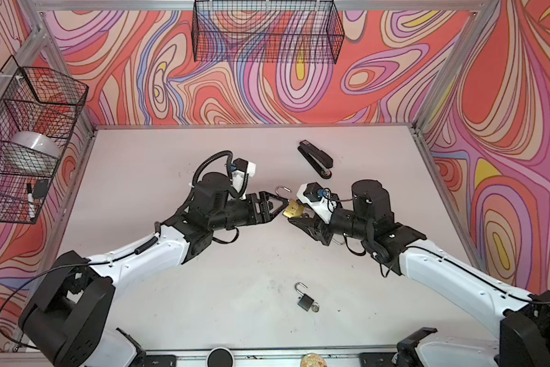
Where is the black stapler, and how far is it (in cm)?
(323, 162), 108.4 cm
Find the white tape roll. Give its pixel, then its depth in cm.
(36, 152), 70.8 cm
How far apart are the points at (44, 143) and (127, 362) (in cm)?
47.8
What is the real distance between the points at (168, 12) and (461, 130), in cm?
94.4
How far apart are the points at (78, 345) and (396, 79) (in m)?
1.146
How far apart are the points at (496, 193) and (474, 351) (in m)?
0.529
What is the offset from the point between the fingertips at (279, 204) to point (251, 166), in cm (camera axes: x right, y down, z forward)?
-6.7, -8.7, -2.6
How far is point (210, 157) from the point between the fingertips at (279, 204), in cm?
24.7
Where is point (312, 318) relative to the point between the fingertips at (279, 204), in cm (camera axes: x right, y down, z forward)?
8.0, 27.5, 2.1
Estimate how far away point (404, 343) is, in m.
0.671
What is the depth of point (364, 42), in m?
1.053
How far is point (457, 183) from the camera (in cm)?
108.0
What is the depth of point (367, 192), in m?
0.652
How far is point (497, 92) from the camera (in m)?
0.901
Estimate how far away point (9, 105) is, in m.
0.769
